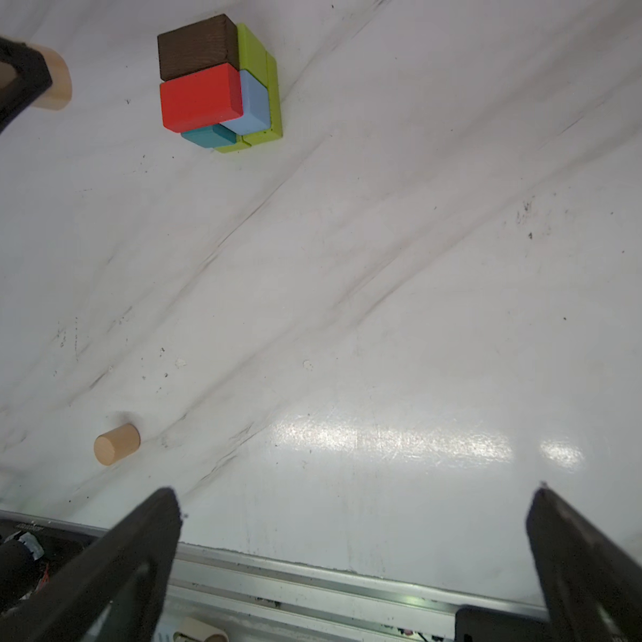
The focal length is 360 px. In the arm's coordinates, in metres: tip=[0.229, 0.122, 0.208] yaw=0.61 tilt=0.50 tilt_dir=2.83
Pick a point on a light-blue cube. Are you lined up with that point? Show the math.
Light-blue cube: pixel (254, 121)
Going straight down, the gripper lands at: (428, 355)
Gap right in the picture ≈ -0.129 m
Gap up in the picture ≈ 0.168 m
Picture right, in the arm's axes = (cos(yaw), sin(yaw)) = (cos(0.61), sin(0.61)) = (0.820, 0.573)
Picture up, in the arm's axes = (-sin(yaw), cos(yaw)) = (-0.573, 0.820)
Move = gap right * picture right + gap up * picture up = -0.129 * (0.820, 0.573) + 0.168 * (-0.573, 0.820) = (-0.202, 0.064) m
Target = tip + move = (0.229, 0.122) + (-0.202, 0.064) = (0.027, 0.186) m
Length of the move = sqrt((-0.202)^2 + 0.064^2) = 0.212 m
Lined up (within 0.02 m)? 0.212 >= 0.02, so no
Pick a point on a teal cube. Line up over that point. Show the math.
Teal cube: pixel (212, 137)
Going straight down, the gripper lands at: (428, 355)
Gap right in the picture ≈ -0.167 m
Gap up in the picture ≈ 0.161 m
Picture right, in the arm's axes = (cos(yaw), sin(yaw)) = (cos(0.61), sin(0.61)) = (0.820, 0.573)
Picture up, in the arm's axes = (-sin(yaw), cos(yaw)) = (-0.573, 0.820)
Move = gap right * picture right + gap up * picture up = -0.167 * (0.820, 0.573) + 0.161 * (-0.573, 0.820) = (-0.229, 0.036) m
Target = tip + move = (0.229, 0.122) + (-0.229, 0.036) = (0.000, 0.158) m
Length of the move = sqrt((-0.229)^2 + 0.036^2) = 0.232 m
Lined up to begin with (within 0.02 m)? 0.232 >= 0.02, so no
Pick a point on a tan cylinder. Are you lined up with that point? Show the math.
Tan cylinder: pixel (115, 444)
Going straight down, the gripper lands at: (428, 355)
Gap right in the picture ≈ -0.303 m
Gap up in the picture ≈ -0.100 m
Picture right, in the arm's axes = (cos(yaw), sin(yaw)) = (cos(0.61), sin(0.61)) = (0.820, 0.573)
Picture up, in the arm's axes = (-sin(yaw), cos(yaw)) = (-0.573, 0.820)
Move = gap right * picture right + gap up * picture up = -0.303 * (0.820, 0.573) + (-0.100) * (-0.573, 0.820) = (-0.191, -0.256) m
Target = tip + move = (0.229, 0.122) + (-0.191, -0.256) = (0.038, -0.134) m
Length of the move = sqrt((-0.191)^2 + (-0.256)^2) = 0.319 m
Lined up (within 0.02 m)? 0.319 >= 0.02, so no
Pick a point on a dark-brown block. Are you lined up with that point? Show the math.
Dark-brown block: pixel (201, 45)
Going straight down, the gripper lands at: (428, 355)
Gap right in the picture ≈ -0.154 m
Gap up in the picture ≈ 0.210 m
Picture right, in the arm's axes = (cos(yaw), sin(yaw)) = (cos(0.61), sin(0.61)) = (0.820, 0.573)
Picture up, in the arm's axes = (-sin(yaw), cos(yaw)) = (-0.573, 0.820)
Move = gap right * picture right + gap up * picture up = -0.154 * (0.820, 0.573) + 0.210 * (-0.573, 0.820) = (-0.247, 0.084) m
Target = tip + move = (0.229, 0.122) + (-0.247, 0.084) = (-0.018, 0.206) m
Length of the move = sqrt((-0.247)^2 + 0.084^2) = 0.261 m
Lined up (within 0.02 m)? 0.261 >= 0.02, so no
